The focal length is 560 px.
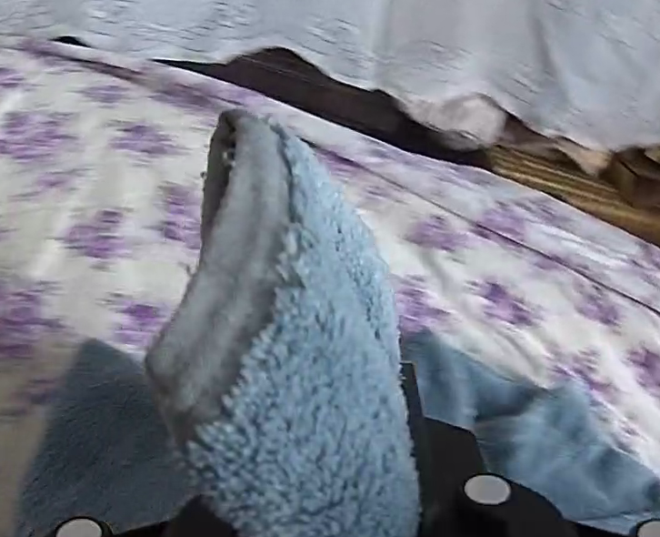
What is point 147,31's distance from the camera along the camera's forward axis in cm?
52.2

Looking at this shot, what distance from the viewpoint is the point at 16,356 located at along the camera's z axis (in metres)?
0.28

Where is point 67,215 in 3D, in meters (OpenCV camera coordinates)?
(-0.184, -0.035, 0.360)

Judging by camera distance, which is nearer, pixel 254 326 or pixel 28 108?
pixel 254 326

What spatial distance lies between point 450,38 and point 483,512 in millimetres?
539

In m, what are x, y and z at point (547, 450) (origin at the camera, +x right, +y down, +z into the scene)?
(0.146, 0.125, 0.345)

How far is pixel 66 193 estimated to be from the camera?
0.37 metres

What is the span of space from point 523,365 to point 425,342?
4.23 inches

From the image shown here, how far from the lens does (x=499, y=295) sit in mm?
436

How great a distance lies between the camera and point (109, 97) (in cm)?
44.9

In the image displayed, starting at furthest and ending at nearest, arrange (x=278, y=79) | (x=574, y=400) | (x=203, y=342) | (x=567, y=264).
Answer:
1. (x=278, y=79)
2. (x=567, y=264)
3. (x=574, y=400)
4. (x=203, y=342)

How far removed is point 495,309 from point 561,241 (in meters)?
0.10

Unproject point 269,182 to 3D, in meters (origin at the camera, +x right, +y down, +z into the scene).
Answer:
(-0.008, -0.012, 0.074)

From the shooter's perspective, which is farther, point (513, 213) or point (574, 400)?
point (513, 213)

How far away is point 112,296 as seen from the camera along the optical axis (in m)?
0.33

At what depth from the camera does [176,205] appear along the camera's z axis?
0.40 meters

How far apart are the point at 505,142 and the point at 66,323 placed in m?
0.51

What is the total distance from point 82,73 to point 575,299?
1.631 ft

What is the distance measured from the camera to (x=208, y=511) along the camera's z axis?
0.08 meters

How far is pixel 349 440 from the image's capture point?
71 millimetres

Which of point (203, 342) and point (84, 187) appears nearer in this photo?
point (203, 342)

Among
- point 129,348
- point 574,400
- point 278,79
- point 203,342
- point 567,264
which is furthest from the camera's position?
point 278,79

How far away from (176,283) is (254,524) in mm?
313
